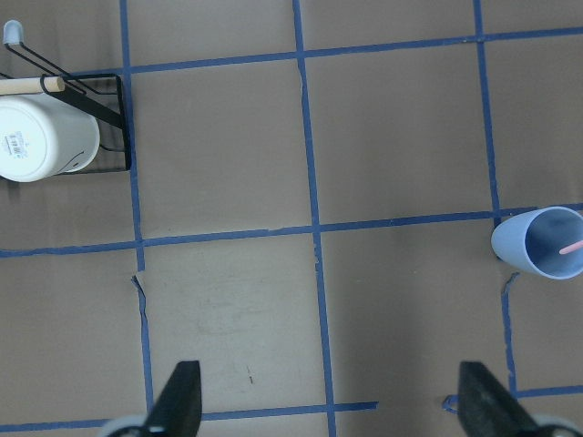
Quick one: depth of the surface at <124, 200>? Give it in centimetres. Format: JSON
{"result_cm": 57.4}
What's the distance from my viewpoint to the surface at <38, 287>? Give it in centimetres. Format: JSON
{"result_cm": 57.3}
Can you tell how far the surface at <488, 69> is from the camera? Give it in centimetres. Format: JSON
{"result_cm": 56.6}
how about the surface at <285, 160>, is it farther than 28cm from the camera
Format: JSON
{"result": true}
